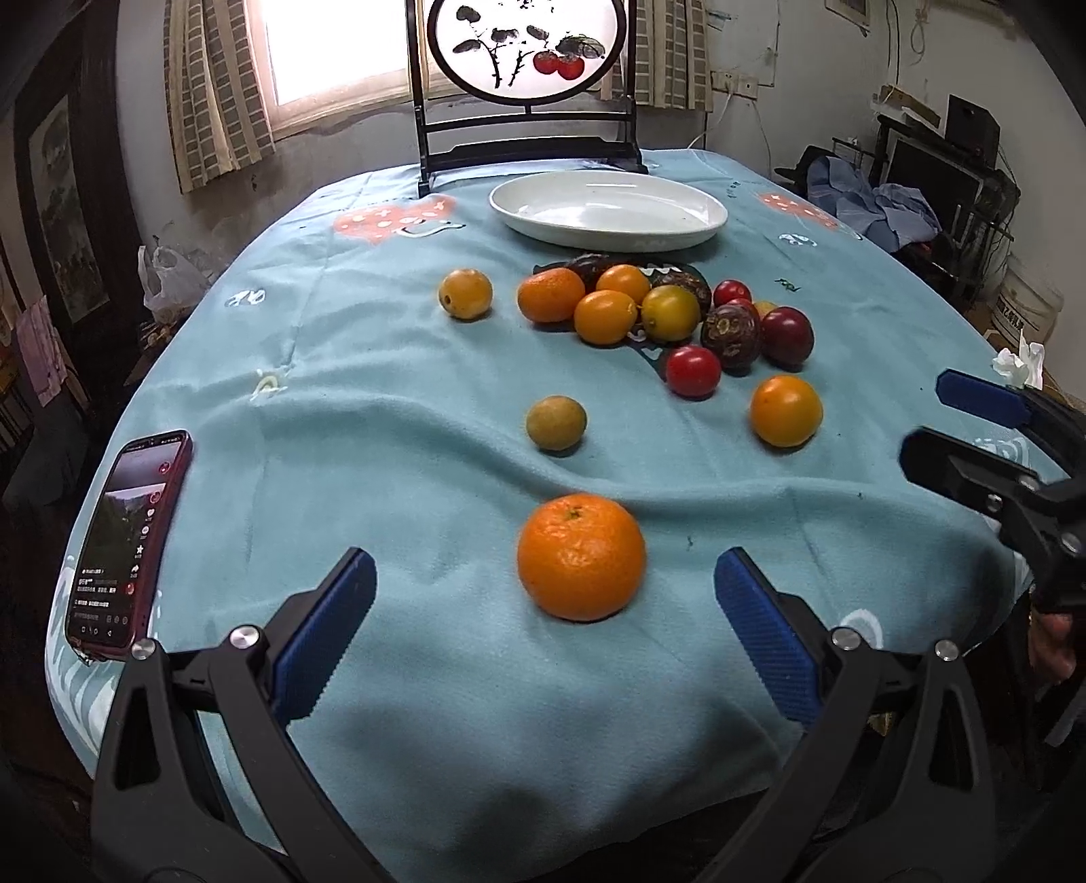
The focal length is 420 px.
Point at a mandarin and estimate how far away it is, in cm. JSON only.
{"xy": [581, 556], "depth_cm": 12.7}
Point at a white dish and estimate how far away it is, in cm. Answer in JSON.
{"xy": [607, 210], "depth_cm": 43.3}
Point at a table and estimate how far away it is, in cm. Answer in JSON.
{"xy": [381, 354], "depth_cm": 26.0}
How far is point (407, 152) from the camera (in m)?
1.00
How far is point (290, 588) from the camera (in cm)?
15.2
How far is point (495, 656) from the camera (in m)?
0.13
